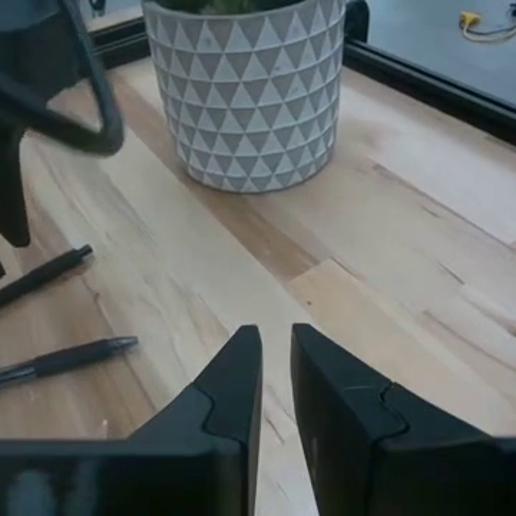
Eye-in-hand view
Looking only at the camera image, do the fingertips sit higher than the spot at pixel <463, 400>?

Yes.

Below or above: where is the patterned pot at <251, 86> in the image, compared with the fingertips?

Above.

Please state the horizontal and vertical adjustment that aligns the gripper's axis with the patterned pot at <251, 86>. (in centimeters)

Right: 0.2 cm, up: 5.5 cm.

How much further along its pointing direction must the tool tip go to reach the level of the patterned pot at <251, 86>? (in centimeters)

Approximately 20.6 cm.

